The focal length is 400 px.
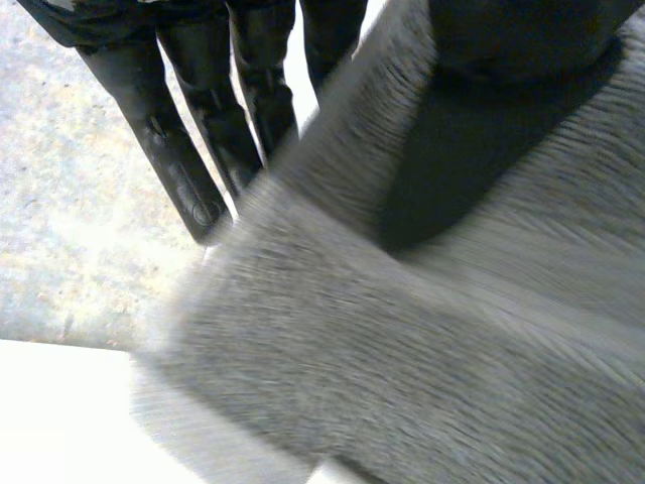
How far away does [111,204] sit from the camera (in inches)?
18.91

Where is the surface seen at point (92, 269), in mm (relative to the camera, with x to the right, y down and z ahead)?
(-289, 30, 491)

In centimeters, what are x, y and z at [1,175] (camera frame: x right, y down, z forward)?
(-34.8, -7.5, 42.3)

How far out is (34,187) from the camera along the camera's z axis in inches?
17.32

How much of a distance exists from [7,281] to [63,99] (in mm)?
219

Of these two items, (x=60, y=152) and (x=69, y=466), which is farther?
(x=60, y=152)

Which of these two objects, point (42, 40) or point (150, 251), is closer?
point (42, 40)

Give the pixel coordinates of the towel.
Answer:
[403, 353]

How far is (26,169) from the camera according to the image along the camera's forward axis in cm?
43.2

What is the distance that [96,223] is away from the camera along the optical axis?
479mm

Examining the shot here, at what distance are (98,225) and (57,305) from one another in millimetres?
112

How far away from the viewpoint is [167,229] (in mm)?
519

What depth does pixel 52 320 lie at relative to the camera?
487 millimetres

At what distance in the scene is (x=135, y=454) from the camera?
0.361 metres

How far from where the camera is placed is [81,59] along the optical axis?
0.427 metres

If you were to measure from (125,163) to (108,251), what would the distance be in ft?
0.369

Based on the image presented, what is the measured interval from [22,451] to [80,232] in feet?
0.791

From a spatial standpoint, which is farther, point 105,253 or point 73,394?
point 105,253
